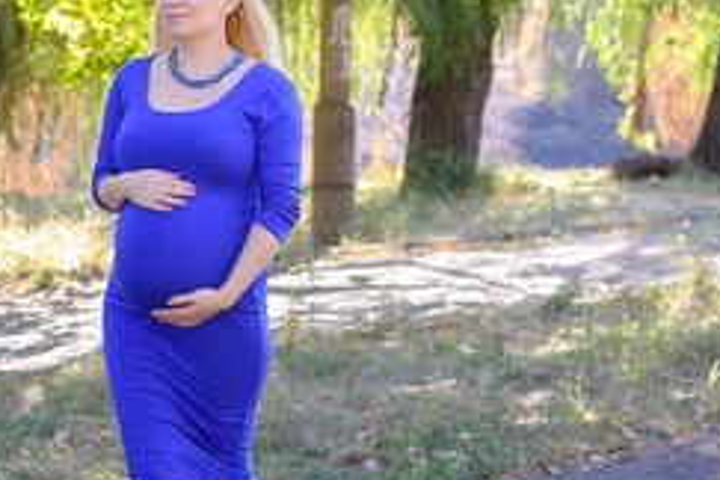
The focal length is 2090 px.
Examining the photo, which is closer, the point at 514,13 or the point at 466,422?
the point at 466,422

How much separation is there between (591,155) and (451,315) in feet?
192

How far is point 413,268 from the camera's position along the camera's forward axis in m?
15.9

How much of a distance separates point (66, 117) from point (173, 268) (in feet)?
72.0

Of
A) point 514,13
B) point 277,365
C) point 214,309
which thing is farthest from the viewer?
point 514,13

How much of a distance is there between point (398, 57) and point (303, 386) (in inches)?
586

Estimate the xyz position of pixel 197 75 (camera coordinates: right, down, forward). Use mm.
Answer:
(-430, -435, 5536)

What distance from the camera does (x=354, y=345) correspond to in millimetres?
11411

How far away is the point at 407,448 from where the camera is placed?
8.83 meters

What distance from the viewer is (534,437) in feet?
29.5

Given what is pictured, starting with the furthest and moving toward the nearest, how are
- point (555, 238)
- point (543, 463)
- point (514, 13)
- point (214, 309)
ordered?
point (514, 13)
point (555, 238)
point (543, 463)
point (214, 309)

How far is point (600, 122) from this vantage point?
2947 inches

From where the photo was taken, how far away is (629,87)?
30.5 metres

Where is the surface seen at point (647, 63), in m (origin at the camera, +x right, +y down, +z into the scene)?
(3.98, -2.45, 29.74)

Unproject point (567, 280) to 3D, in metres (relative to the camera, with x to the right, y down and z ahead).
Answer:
(1.45, 0.28, 14.93)

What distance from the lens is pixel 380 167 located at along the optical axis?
28.9m

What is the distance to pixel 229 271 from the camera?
5454 millimetres

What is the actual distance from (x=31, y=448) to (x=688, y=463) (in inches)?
108

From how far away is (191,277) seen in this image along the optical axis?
5424 mm

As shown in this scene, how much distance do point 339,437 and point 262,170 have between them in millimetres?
3738

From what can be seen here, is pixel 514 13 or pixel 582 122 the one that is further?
pixel 582 122

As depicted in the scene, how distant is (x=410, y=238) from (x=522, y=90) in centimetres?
1292
